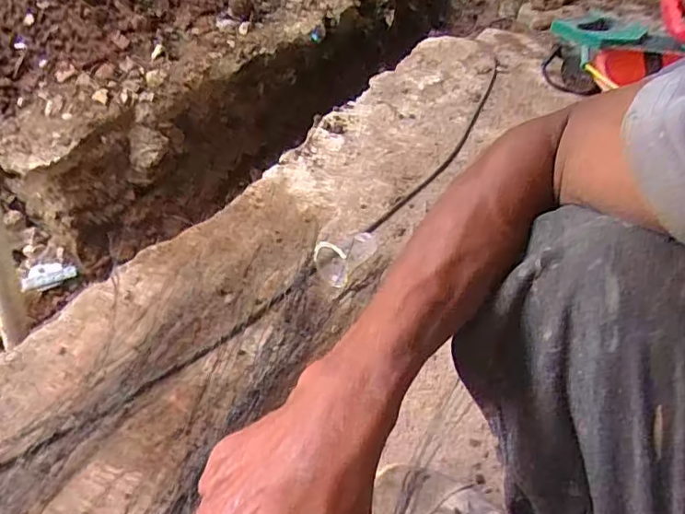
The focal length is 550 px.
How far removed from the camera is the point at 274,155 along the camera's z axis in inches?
61.13

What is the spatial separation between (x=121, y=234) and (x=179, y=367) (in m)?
0.560

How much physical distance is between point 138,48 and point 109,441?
3.109 ft

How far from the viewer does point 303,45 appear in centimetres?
145.7

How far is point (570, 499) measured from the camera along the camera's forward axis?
32.5 centimetres

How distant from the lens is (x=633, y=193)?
0.255 m

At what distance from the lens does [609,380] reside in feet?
0.890

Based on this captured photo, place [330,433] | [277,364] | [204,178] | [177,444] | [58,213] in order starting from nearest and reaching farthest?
[330,433], [177,444], [277,364], [58,213], [204,178]

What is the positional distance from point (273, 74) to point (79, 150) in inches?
22.22

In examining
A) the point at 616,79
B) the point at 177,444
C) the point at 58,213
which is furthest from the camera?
the point at 58,213

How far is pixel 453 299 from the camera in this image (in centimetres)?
28.6

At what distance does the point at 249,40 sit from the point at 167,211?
46.8 centimetres

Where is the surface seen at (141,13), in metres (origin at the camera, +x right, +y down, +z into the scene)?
(-0.481, -0.582, 1.324)

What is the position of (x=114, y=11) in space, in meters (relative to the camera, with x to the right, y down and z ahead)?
(-0.522, -0.562, 1.269)

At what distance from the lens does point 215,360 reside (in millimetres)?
753

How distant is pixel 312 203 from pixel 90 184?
491mm

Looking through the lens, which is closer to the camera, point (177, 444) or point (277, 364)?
point (177, 444)

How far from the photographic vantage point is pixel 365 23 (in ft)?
5.470

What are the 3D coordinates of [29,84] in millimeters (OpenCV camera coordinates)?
(-669, -368, 1182)

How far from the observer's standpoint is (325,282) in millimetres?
842

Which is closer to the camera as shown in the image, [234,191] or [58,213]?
[58,213]

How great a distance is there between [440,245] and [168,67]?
1.126m

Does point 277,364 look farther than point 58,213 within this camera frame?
No
